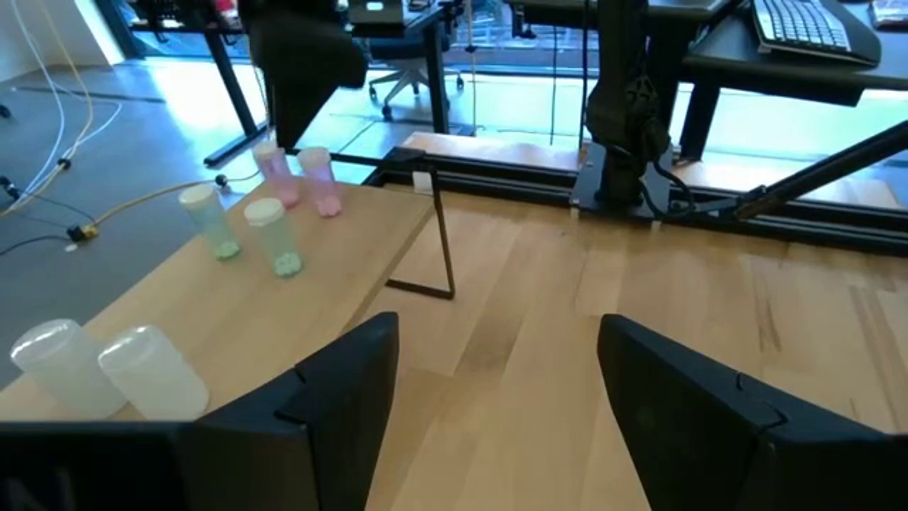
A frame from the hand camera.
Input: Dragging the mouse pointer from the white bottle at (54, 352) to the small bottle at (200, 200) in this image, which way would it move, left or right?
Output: Right.
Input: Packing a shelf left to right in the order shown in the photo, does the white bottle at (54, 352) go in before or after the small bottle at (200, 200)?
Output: Before.
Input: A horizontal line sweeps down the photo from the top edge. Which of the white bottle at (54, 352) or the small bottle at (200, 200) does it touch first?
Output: The small bottle.
